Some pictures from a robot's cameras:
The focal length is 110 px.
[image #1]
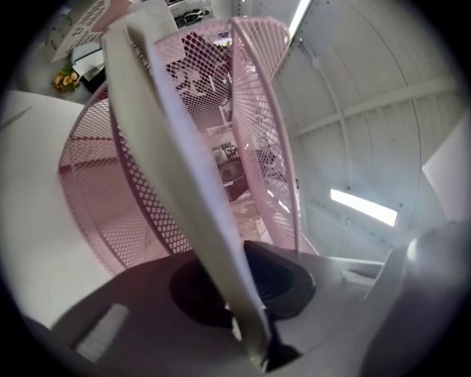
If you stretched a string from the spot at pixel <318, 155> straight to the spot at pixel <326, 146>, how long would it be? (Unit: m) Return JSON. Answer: {"value_m": 0.36}
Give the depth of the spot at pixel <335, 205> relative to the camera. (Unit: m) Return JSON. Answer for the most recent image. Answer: {"value_m": 2.00}
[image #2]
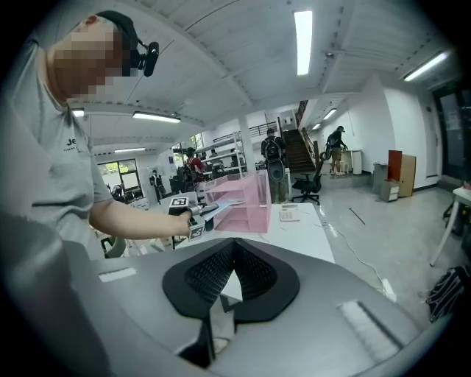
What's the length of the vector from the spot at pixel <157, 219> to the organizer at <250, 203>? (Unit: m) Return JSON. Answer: {"value_m": 0.45}
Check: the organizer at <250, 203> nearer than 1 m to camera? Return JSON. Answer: {"value": true}
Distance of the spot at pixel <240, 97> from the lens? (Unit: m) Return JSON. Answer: {"value_m": 2.58}
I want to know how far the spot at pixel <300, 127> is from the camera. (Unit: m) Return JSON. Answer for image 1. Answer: {"value_m": 2.51}
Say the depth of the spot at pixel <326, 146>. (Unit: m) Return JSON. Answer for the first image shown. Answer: {"value_m": 1.85}
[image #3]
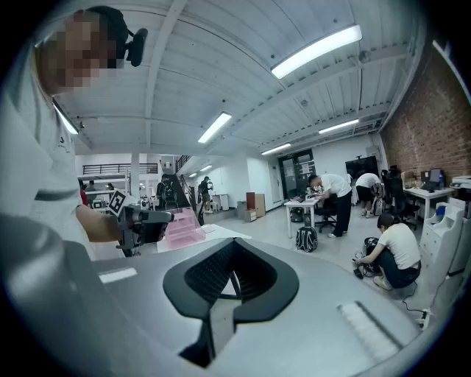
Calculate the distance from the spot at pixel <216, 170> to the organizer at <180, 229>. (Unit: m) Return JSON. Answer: {"value_m": 5.03}
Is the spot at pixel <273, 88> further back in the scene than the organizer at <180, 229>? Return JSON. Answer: {"value": true}
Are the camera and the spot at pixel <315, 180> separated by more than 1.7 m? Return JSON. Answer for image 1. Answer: {"value": true}
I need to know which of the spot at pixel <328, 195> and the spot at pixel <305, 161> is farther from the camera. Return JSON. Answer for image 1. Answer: {"value": "spot at pixel <305, 161>"}
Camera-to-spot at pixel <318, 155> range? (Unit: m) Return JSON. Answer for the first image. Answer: {"value_m": 2.19}
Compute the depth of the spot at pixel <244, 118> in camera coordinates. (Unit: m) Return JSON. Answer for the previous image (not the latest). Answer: {"value_m": 3.14}
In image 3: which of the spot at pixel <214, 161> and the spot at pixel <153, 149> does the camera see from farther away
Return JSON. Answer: {"value": "spot at pixel <214, 161>"}
